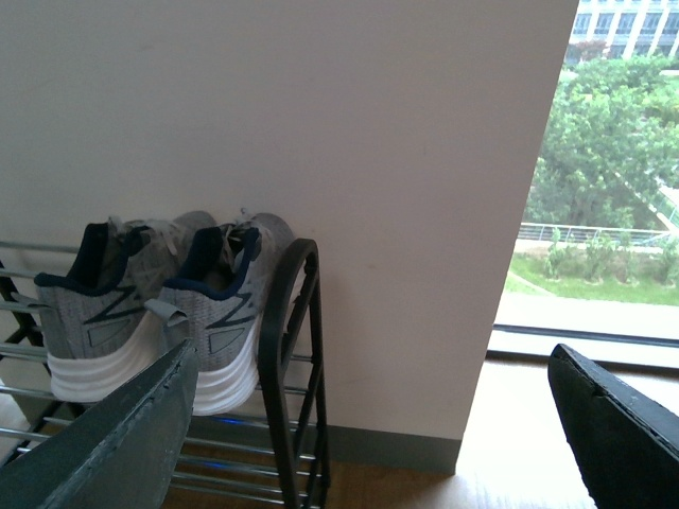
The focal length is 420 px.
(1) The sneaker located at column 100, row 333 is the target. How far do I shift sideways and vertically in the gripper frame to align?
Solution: left: 20 cm and down: 15 cm
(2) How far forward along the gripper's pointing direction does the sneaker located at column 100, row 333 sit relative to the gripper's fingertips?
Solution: around 18 cm
